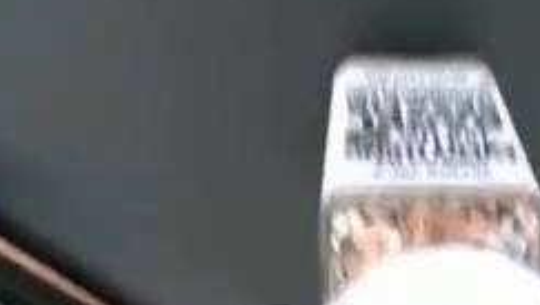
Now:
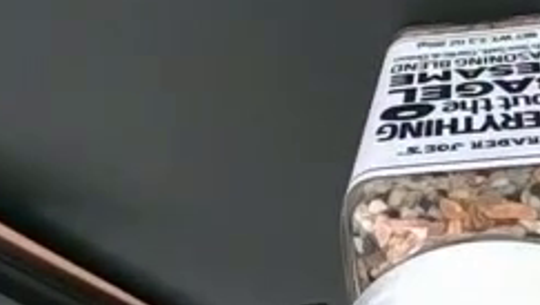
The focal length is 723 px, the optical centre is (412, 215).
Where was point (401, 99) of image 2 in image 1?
[360, 123]
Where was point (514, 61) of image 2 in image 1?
[452, 100]
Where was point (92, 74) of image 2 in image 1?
[53, 65]
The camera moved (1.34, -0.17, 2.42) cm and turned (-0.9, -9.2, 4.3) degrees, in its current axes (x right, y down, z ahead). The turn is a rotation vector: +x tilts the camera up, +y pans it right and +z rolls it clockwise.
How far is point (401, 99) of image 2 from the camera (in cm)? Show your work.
Same point in image 1: (360, 123)
Lens distortion: small
With the camera's turn undone = (360, 123) rotated by (0.9, 9.2, -4.3) degrees = (469, 111)
Disparity in x = 469 - 401 = 68 px
Pixels from centre = 469 - 412 = 57 px
Depth = (focal length × move right - pixels from centre × move ahead) / disparity = (723 × 1.34 - 57 × 2.42) / 68 = (968.82 - 137.94) / 68 = 830.88 / 68 = 12.2 cm
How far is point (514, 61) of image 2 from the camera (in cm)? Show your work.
Same point in image 1: (452, 100)
Lens distortion: small
With the camera's turn undone = (452, 100) rotated by (0.9, 9.2, -4.3) degrees = (561, 79)
Disparity in x = 561 - 514 = 47 px
Pixels from centre = 561 - 412 = 149 px
Depth = (focal length × move right - pixels from centre × move ahead) / disparity = (723 × 1.34 - 149 × 2.42) / 47 = (968.82 - 360.58) / 47 = 608.24 / 47 = 12.9 cm
